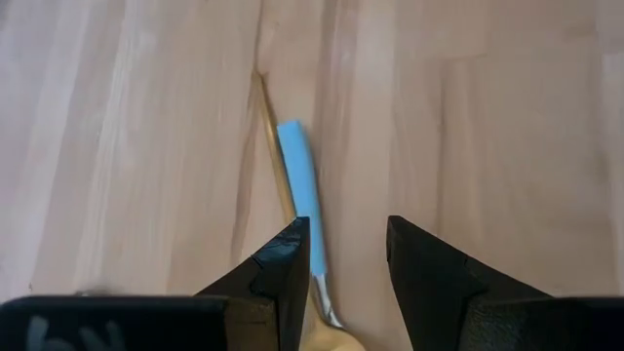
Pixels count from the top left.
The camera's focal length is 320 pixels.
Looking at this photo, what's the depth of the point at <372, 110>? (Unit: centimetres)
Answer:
about 17.5 cm
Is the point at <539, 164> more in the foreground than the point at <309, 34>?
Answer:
yes
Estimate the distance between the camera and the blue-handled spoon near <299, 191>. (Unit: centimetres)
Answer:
about 17.4 cm
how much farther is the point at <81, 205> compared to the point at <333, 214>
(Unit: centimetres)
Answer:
about 7.3 cm
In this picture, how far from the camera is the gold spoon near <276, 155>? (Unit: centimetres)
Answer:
about 19.1 cm
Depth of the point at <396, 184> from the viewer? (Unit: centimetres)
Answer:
about 16.2 cm
